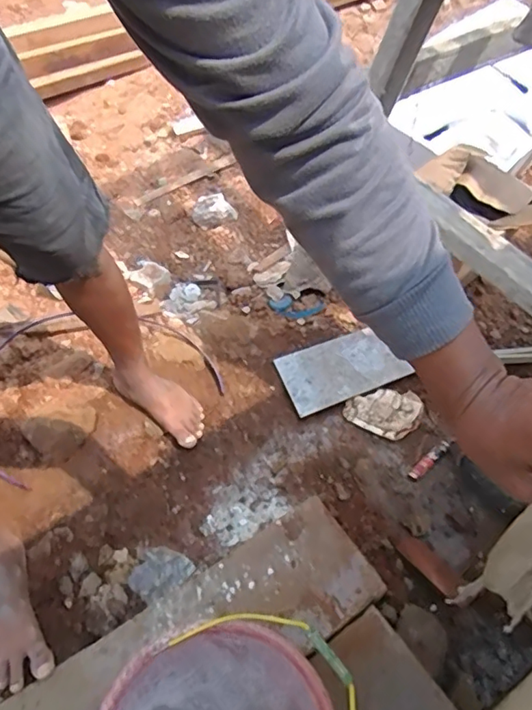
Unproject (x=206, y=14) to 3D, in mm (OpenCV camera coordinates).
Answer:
(-27, -156, 247)

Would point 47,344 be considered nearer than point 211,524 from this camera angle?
No

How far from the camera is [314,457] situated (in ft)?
3.656

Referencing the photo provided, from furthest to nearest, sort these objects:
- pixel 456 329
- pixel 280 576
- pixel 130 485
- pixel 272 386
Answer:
pixel 272 386 > pixel 130 485 > pixel 280 576 > pixel 456 329

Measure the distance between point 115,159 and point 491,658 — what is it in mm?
1527

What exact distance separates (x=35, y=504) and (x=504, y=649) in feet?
2.819

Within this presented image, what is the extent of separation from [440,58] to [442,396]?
864 mm

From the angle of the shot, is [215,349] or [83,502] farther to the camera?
[215,349]

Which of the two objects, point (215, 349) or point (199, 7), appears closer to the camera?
point (199, 7)

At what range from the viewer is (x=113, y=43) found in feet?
5.881

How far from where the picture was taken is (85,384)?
1.116 metres

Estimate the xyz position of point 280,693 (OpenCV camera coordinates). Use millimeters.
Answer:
(18, 413, 659)

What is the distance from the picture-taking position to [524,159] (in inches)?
65.43

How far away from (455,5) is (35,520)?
8.060 feet

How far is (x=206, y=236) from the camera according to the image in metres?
1.443

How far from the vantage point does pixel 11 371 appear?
1.169 meters

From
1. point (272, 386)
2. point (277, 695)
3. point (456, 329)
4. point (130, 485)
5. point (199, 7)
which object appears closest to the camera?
point (199, 7)

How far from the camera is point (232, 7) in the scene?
24.7cm

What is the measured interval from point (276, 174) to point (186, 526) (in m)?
0.819

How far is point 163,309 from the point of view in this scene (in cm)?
128.6

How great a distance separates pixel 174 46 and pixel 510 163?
1652 mm

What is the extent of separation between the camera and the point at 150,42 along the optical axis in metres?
0.273

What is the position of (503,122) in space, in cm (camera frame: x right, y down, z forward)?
(73.7, -72.0, 167.2)
